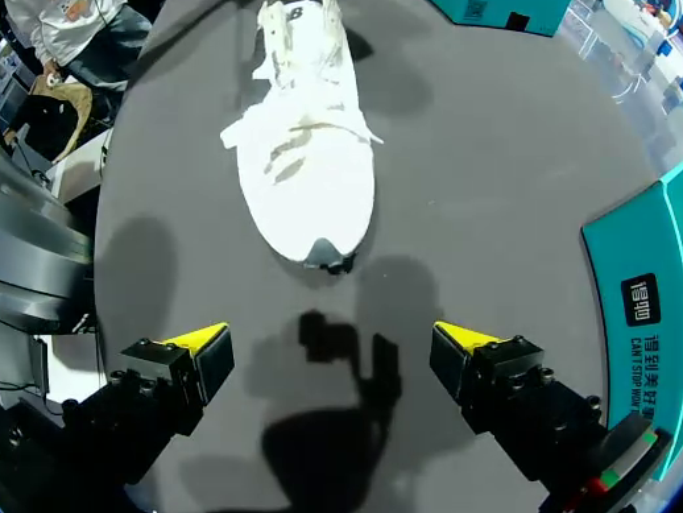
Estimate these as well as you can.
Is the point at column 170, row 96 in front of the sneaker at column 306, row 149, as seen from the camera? No.
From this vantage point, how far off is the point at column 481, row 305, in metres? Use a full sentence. Looking through the camera, the point at column 481, row 305 is about 0.244 metres away.
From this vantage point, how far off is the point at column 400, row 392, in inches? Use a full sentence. The range from the camera to the point at column 400, row 392 is 9.0 inches.
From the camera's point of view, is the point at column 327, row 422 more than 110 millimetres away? Yes.
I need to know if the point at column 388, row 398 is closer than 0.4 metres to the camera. Yes.
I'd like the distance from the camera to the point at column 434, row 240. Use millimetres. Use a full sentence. The camera is separated from the point at column 434, row 240 by 259 millimetres.
